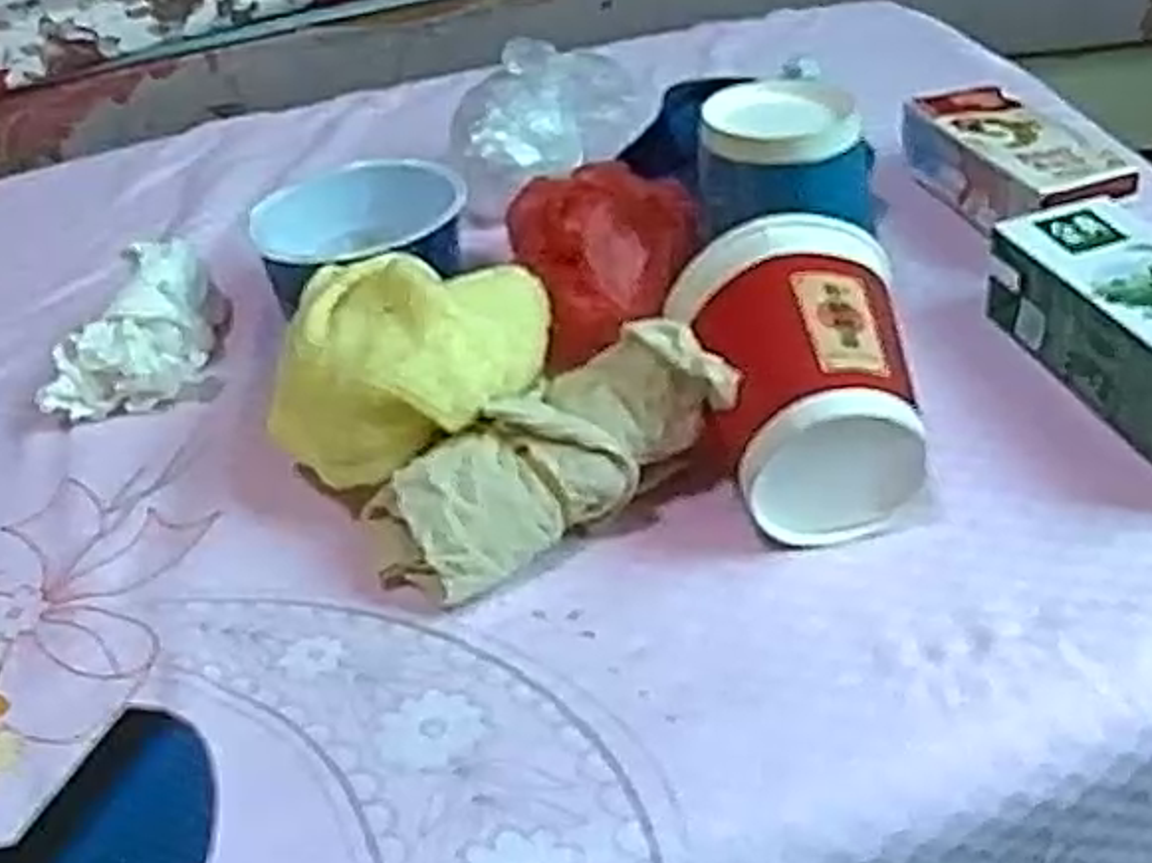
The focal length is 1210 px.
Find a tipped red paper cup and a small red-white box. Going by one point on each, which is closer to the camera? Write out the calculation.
Tipped red paper cup: pixel (817, 366), depth ≈ 32.8 cm
Small red-white box: pixel (1016, 157), depth ≈ 47.1 cm
Comparison: 32.8 < 47.1
Answer: tipped red paper cup
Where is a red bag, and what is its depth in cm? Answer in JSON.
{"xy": [599, 237], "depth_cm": 40.9}
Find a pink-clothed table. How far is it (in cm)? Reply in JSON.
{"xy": [847, 812], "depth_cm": 27.5}
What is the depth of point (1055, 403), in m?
0.39
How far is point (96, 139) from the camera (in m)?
0.69
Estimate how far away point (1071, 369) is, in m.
0.39
